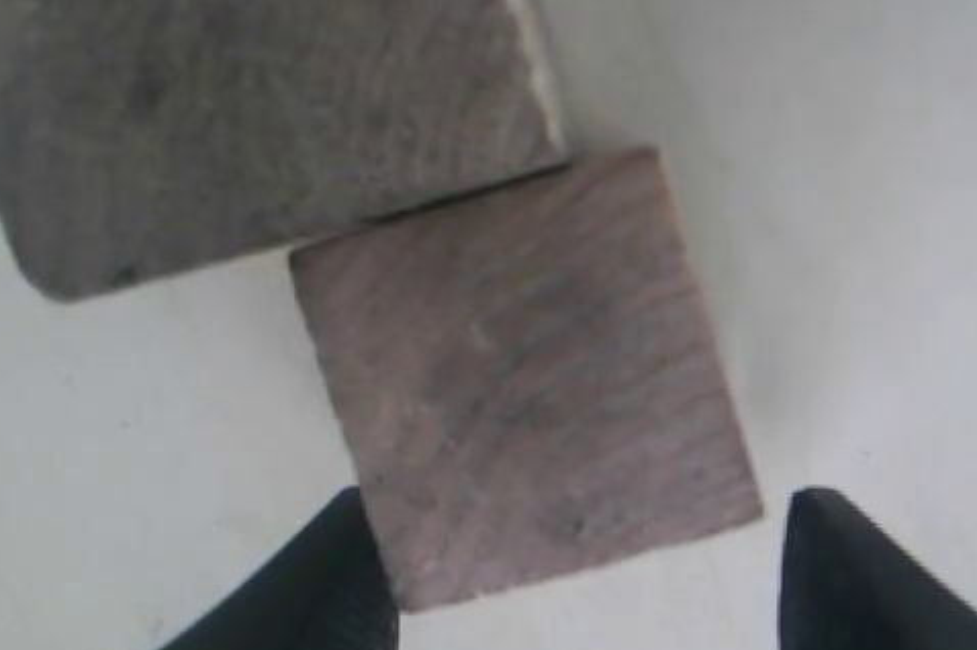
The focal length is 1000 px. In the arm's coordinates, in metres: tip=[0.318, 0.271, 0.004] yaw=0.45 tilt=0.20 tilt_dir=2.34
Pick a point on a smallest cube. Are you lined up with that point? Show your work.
Smallest cube: pixel (528, 383)
Spot straight below the gripper: (604, 489)
Gap right in the image ≈ -0.007 m
Gap up in the image ≈ 0.027 m
Image right, in the arm's axes = (cos(yaw), sin(yaw)) = (cos(0.45), sin(0.45)) = (0.900, 0.435)
Image up, in the arm's axes = (-sin(yaw), cos(yaw)) = (-0.435, 0.900)
Move = gap right × image right + gap up × image up = -0.007 × (0.900, 0.435) + 0.027 × (-0.435, 0.900) = (-0.018, 0.021) m
Goal = tip + move = (0.318, 0.271) + (-0.018, 0.021) = (0.300, 0.292) m
Length of the move = √((-0.018)² + 0.021²) = 0.028 m
Lined up (within 0.02 m)? 0.028 ≥ 0.02, so no
